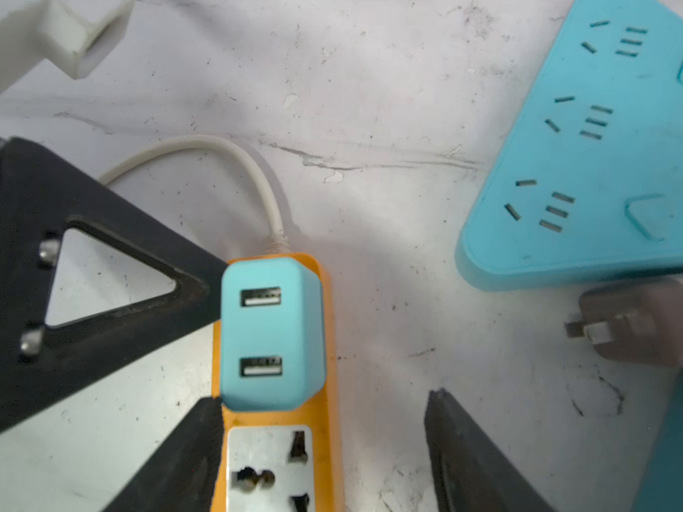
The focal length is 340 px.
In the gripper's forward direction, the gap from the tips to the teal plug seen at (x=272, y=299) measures 2 cm.
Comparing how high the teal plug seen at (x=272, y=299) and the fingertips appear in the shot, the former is higher.
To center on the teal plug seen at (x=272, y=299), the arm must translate left.
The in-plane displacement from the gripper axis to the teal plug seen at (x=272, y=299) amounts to 1 cm to the left and 2 cm up.
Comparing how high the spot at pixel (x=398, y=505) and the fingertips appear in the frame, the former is lower.
